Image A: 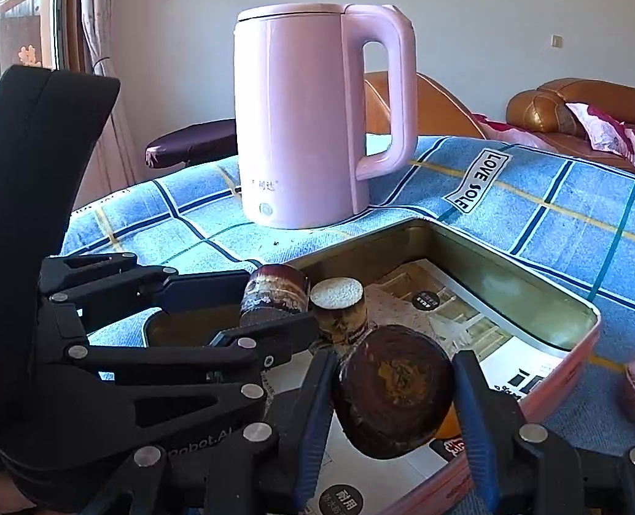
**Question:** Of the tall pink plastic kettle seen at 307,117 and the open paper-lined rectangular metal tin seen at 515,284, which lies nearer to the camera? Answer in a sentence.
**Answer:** That would be the open paper-lined rectangular metal tin.

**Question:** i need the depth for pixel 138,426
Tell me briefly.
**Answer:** 3.3 in or so.

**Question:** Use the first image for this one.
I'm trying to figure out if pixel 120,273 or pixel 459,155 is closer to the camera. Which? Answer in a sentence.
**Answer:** That's pixel 120,273.

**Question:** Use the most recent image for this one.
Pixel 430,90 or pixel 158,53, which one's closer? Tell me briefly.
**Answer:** Pixel 430,90.

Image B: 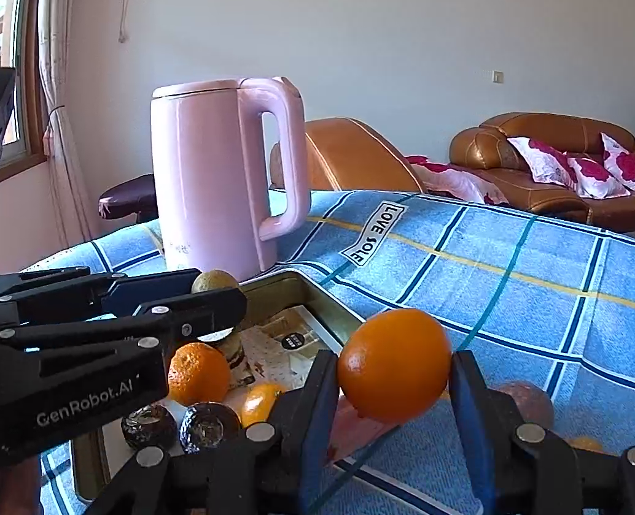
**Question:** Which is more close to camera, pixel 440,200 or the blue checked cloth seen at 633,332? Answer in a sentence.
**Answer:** The blue checked cloth seen at 633,332 is in front.

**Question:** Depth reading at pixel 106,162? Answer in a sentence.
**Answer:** That's 80.2 in.

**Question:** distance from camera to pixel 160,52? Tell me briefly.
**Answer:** Looks like 73.5 in.

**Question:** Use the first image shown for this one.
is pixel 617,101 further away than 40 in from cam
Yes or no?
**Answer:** Yes

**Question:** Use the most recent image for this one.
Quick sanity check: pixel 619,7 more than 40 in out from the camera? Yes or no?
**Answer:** Yes

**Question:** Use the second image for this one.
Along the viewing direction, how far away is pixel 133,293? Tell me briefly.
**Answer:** Somewhere near 6.7 in.

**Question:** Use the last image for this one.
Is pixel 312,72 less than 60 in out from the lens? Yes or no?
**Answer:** No

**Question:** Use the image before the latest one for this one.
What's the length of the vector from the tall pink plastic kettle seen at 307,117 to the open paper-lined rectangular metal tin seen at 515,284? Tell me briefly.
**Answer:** Roughly 9.0 in.

